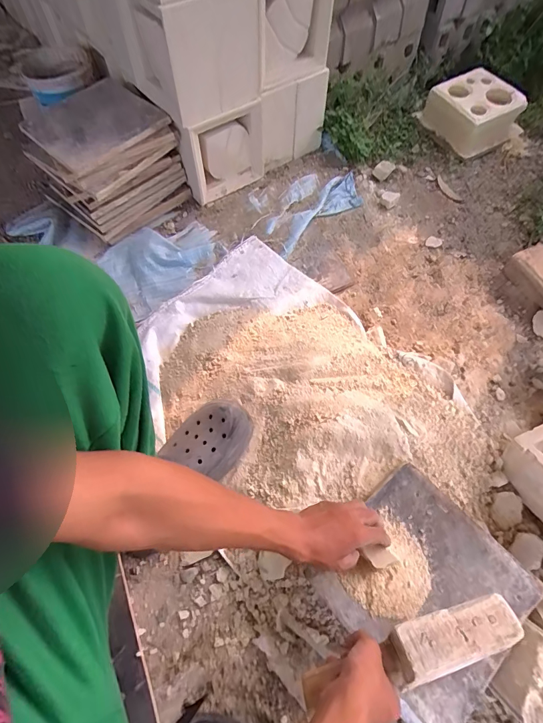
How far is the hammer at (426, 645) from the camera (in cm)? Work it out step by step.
Edge pixels: (305, 696), (515, 613)
Real size across the line of sight ≈ 25.3 cm
Apparent size = √((515 - 305)² + (696 - 613)²) = 226 px
Focal length ≈ 380 px
Depth = focal length · real size / apparent size = 380 · 25.3 / 226 = 42.5 cm
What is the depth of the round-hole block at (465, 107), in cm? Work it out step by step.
Edge pixels: (432, 87), (507, 140)
Real size across the line of sight ≈ 28.4 cm
Apparent size = √((507 - 432)² + (140 - 87)²) = 92 px
Depth = focal length · real size / apparent size = 380 · 28.4 / 92 = 117.3 cm
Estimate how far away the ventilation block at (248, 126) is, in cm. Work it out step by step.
Edge pixels: (184, 169), (263, 140)
Real size across the line of sight ≈ 21.5 cm
Apparent size = √((263 - 184)² + (169 - 140)²) = 84 px
Depth = focal length · real size / apparent size = 380 · 21.5 / 84 = 97.3 cm
